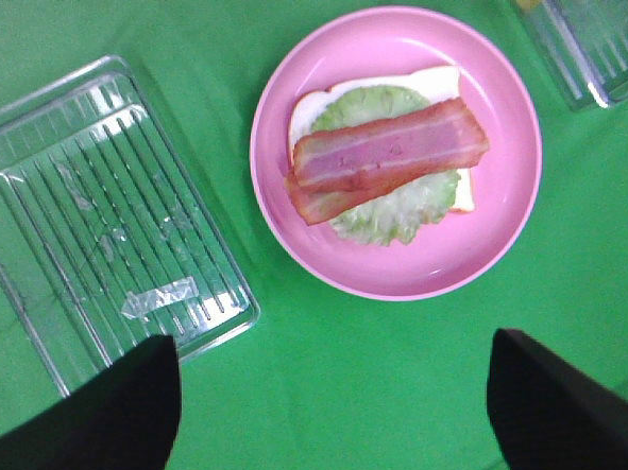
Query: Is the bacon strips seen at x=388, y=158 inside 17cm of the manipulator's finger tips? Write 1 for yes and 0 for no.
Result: 0
